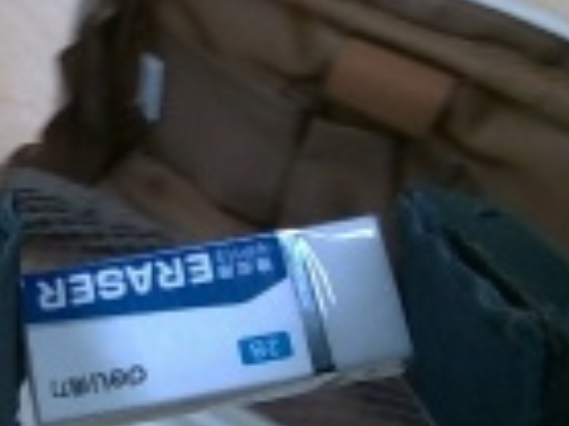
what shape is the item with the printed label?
It's a rectangular block.
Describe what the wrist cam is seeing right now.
A white and blue Deli eraser sits between two dark gripper fingers, with its printing upside down. Behind it is a brown fabric item with folds and seams, and a lighter surface shows at the upper left.
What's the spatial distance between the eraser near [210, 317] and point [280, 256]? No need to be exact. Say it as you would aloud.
nine millimetres
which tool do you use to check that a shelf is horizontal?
A spirit level
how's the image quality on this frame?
It's low resolution and fairly soft, with the background blurrier than the foreground.
